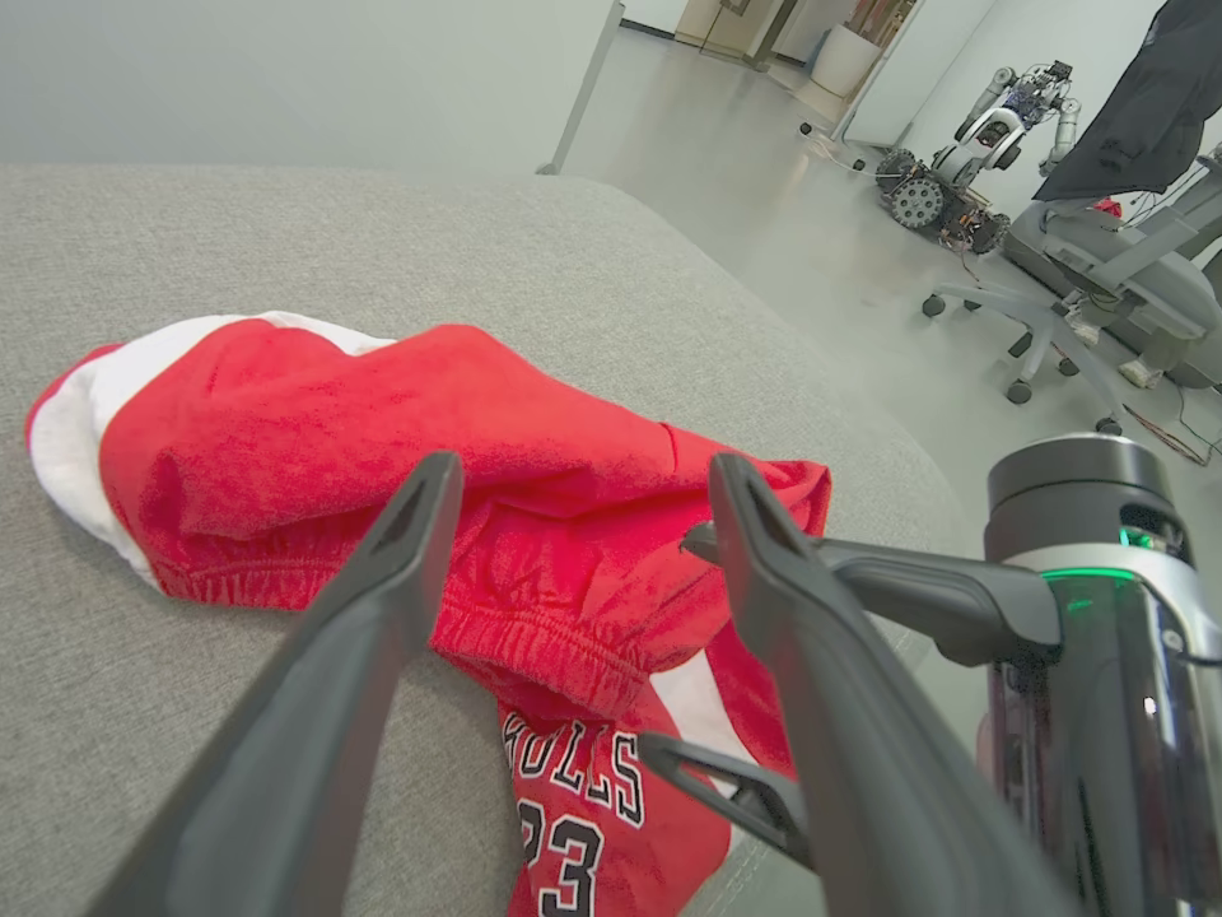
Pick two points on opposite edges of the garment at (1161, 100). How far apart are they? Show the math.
True size ≈ 18.8 cm
Edge pixels: (1122, 75), (1202, 128)
Size in the image = √((1202 - 1122)² + (128 - 75)²) = 96 px
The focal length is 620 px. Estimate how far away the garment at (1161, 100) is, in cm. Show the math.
Depth = focal length × true size / size in the image = 620 × 18.8 / 96 = 121.4 cm
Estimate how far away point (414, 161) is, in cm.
76.6
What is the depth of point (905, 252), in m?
2.158
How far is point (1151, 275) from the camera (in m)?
1.309
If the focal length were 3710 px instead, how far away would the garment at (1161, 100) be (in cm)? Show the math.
Depth = focal length × true size / size in the image = 3710 × 18.8 / 96 = 726.5 cm
